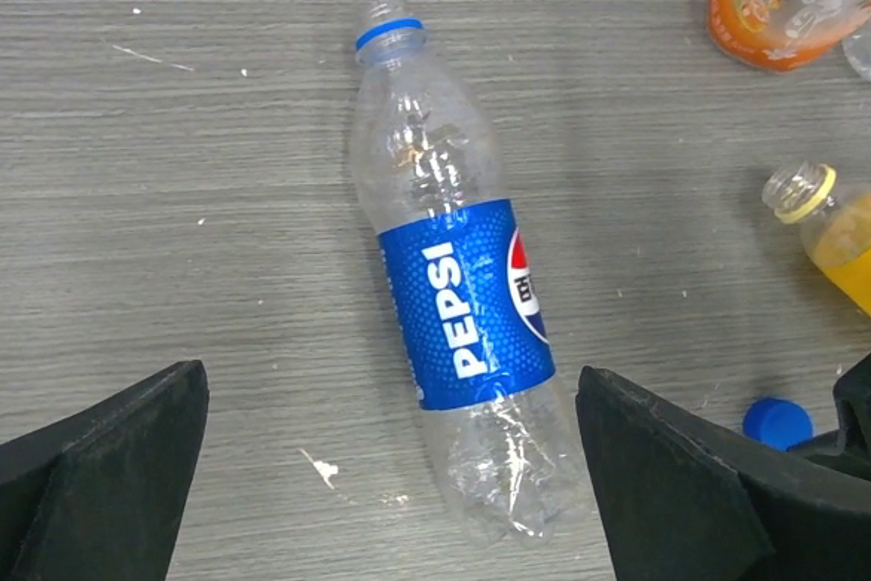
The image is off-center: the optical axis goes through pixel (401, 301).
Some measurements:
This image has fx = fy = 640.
Relative to the point where the closed fingertips meet, find the position of the pepsi bottle along the camera axes x right, y down, z forward. Give the answer in metres. 0.013, -0.077, 0.112
